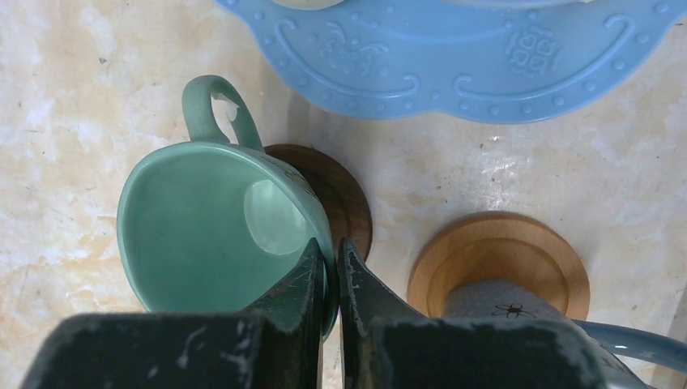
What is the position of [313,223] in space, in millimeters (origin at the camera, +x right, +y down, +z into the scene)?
(-10, 9, 120)

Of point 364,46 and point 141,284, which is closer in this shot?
point 141,284

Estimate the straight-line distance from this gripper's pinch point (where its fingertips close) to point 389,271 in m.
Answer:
0.06

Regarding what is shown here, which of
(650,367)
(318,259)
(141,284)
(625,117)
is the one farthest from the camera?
(650,367)

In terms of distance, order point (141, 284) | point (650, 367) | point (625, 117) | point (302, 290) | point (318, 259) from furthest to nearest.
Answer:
1. point (650, 367)
2. point (625, 117)
3. point (141, 284)
4. point (318, 259)
5. point (302, 290)

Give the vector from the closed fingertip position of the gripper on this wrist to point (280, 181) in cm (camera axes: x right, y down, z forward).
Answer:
(-1.7, -2.5, -3.4)

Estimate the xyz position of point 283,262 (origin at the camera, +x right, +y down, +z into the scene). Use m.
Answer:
(-0.031, 0.034, 0.181)

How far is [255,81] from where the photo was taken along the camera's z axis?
0.18 metres

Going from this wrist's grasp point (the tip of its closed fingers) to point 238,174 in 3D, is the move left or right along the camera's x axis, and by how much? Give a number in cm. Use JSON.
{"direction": "left", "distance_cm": 4.4}

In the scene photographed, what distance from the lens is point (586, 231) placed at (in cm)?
17.2

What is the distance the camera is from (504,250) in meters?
0.17

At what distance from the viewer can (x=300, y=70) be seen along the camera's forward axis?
15.9 cm

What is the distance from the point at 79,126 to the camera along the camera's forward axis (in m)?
0.20

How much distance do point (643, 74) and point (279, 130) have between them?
17.1 centimetres

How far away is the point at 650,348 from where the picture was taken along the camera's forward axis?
0.430 ft

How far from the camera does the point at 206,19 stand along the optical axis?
0.18 meters

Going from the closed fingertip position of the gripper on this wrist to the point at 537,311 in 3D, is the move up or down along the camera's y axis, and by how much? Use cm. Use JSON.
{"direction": "down", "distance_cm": 2.4}

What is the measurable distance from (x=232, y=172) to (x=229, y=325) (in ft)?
0.43

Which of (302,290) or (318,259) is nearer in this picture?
(302,290)

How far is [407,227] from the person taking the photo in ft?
0.61

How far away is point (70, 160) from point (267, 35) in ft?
0.48

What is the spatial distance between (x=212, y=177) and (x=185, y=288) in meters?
0.05

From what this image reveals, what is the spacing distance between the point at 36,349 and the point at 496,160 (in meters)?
0.33

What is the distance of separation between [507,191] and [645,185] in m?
0.06

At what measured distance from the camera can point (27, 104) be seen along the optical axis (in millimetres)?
204

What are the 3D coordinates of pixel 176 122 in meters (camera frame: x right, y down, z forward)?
(-0.092, -0.041, 0.192)
